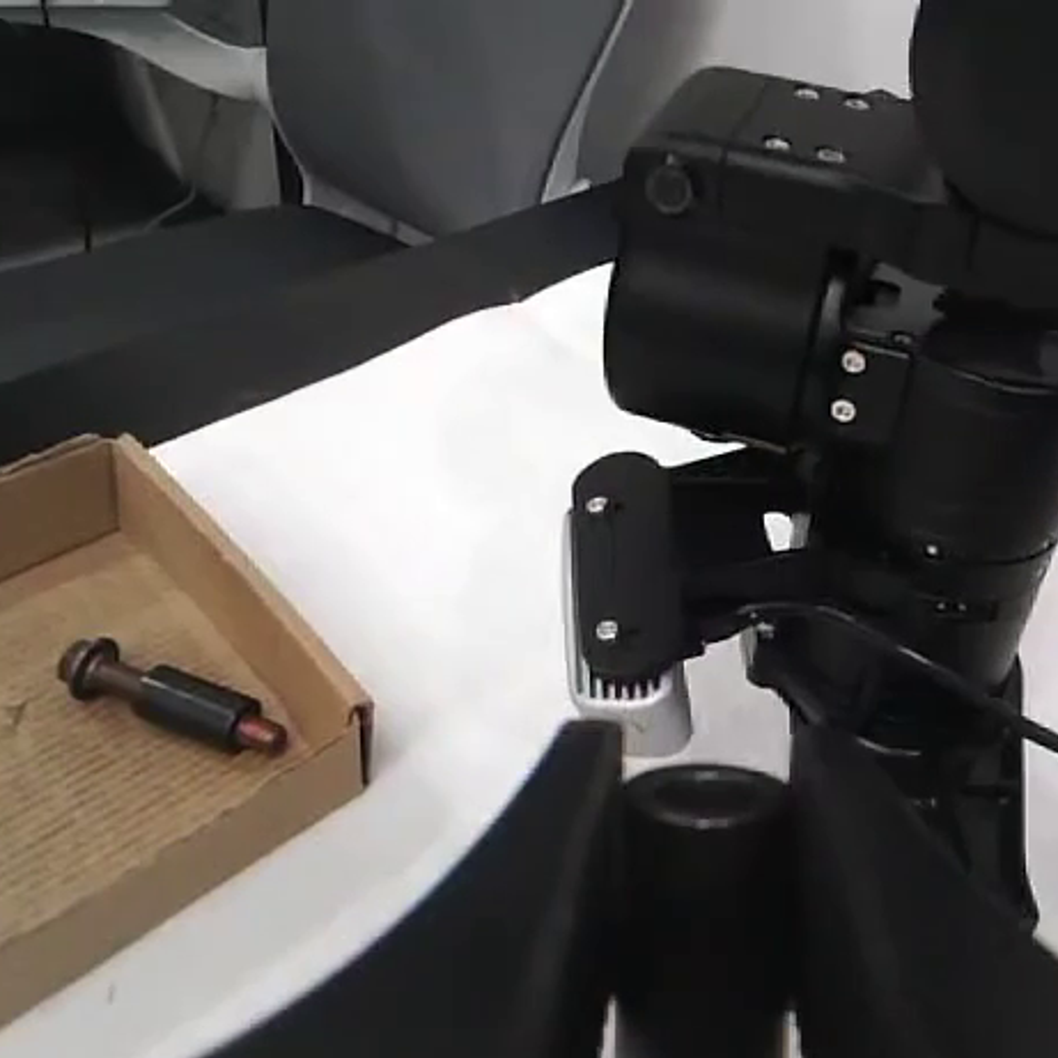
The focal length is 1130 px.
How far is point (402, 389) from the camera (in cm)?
48.9
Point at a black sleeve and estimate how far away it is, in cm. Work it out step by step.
Location: (696, 942)
Edges: (620, 932), (795, 932)
Apparent size = 795 − 620 = 175 px
True size ≈ 1.6 cm
Distance = focal length × true size ÷ apparent size = 1130 × 1.6 ÷ 175 = 10.3 cm
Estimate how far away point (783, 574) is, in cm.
25.1
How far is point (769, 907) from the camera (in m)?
0.103
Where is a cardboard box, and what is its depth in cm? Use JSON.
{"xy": [242, 574], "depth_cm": 35.1}
